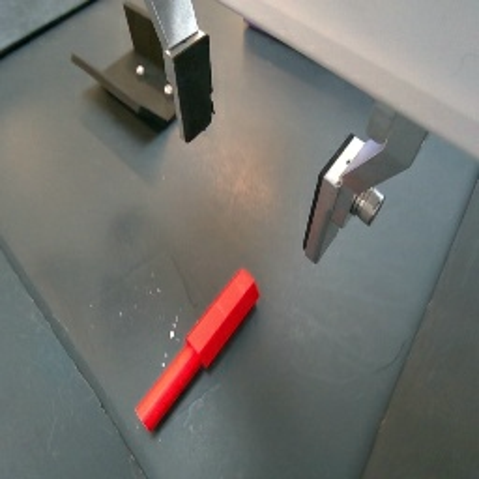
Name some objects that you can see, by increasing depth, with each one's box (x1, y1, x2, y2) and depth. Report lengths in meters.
red plastic peg: [135, 269, 260, 430], 0.192 m
black metal bracket: [71, 2, 176, 127], 0.348 m

